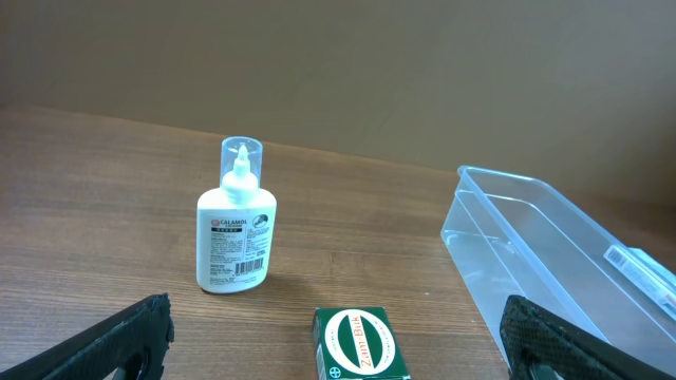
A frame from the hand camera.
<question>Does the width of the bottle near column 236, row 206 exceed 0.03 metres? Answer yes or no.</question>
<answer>yes</answer>
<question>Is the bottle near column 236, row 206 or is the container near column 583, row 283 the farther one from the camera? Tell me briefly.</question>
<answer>Farther: the container</answer>
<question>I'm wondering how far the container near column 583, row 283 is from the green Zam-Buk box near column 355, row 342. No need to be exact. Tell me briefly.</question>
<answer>About 0.29 metres, straight-line.</answer>
